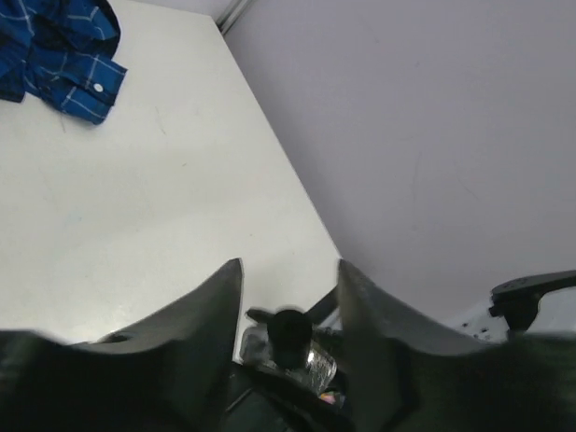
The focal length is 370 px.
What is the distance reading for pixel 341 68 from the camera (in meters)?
0.782

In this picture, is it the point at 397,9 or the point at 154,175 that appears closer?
the point at 154,175

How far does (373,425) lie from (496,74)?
701 millimetres

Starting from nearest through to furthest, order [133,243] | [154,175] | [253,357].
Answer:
[253,357], [133,243], [154,175]

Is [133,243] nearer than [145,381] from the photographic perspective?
No

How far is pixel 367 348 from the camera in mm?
90

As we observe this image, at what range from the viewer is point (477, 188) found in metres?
0.689

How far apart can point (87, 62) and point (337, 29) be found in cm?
48.0

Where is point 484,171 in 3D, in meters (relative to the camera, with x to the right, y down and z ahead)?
(0.367, -0.083, 0.674)

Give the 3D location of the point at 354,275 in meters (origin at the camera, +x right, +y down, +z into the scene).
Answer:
(0.022, 0.020, 0.121)

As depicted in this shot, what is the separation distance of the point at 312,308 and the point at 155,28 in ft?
2.085

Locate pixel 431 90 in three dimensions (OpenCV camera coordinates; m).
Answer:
(0.272, -0.238, 0.690)

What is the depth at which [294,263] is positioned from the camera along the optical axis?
29.06 inches

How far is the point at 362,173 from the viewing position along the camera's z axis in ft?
2.689

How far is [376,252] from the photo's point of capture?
0.854m

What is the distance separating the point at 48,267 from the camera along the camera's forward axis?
446mm

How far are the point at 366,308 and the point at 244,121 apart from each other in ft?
2.489

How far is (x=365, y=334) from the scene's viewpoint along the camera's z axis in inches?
3.62

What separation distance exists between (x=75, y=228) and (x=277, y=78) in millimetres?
582

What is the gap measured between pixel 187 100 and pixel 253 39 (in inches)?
11.25

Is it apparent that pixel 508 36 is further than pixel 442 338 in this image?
Yes

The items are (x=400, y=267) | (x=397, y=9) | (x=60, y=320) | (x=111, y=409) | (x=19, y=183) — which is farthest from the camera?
(x=400, y=267)

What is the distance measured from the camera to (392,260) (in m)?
0.835
